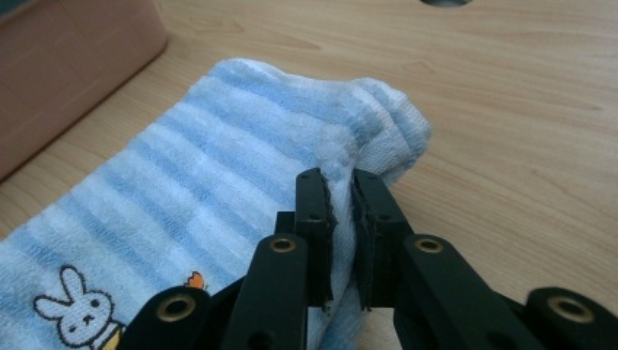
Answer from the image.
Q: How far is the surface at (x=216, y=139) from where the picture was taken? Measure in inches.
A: The depth of the surface at (x=216, y=139) is 5.6 in.
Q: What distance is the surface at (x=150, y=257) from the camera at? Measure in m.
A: The surface at (x=150, y=257) lies at roughly 0.112 m from the camera.
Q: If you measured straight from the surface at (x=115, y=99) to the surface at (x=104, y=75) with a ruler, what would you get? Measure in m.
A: A string stretched from the surface at (x=115, y=99) to the surface at (x=104, y=75) would measure 0.018 m.
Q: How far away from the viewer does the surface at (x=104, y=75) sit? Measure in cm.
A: Relative to the camera, the surface at (x=104, y=75) sits at a depth of 22.2 cm.
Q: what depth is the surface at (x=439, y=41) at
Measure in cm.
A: The surface at (x=439, y=41) is at a depth of 22.4 cm.
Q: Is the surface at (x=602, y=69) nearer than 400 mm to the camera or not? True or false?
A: true
